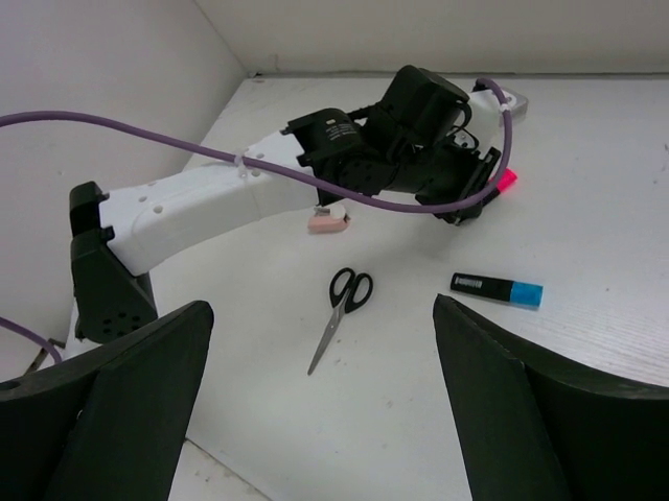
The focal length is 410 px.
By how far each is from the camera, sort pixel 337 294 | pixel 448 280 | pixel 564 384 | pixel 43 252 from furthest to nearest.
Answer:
pixel 43 252 → pixel 337 294 → pixel 448 280 → pixel 564 384

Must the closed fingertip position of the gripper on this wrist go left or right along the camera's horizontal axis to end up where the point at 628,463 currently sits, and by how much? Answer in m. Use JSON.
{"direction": "right", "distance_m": 0.044}

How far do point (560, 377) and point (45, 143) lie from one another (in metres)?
0.870

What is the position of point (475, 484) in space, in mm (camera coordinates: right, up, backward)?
(36, -61, -108)

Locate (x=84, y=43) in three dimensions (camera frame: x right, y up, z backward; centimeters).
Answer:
(-45.0, 37.5, -72.8)

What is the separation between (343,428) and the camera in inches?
19.60

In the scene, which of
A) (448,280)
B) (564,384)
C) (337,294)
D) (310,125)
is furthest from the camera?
(337,294)

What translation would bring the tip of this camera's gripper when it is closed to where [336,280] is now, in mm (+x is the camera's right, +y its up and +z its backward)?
(4, -20, -450)

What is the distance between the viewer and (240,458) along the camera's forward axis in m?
0.530

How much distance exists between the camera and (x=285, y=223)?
69.6 centimetres

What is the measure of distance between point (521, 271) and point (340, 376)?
26.0 cm

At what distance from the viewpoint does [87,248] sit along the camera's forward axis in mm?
308

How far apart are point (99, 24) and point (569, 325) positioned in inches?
35.26

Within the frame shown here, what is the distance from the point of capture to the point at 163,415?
4.26 inches

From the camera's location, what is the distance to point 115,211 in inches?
13.06

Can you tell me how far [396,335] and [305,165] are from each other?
270mm

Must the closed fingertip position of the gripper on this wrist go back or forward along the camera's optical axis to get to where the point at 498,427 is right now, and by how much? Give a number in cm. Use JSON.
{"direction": "back", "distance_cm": 5.8}

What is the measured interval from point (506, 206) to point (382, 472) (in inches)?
14.49

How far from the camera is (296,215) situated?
0.697 metres

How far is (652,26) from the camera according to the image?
0.526 meters

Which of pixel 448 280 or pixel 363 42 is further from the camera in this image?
pixel 363 42

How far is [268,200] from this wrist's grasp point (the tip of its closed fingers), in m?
0.226

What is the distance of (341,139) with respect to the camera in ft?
1.177

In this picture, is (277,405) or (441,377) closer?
(441,377)

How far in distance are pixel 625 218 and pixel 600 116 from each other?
16.8 cm

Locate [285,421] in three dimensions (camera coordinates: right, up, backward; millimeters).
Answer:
(-65, -217, -530)

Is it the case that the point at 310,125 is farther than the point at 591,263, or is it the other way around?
the point at 591,263
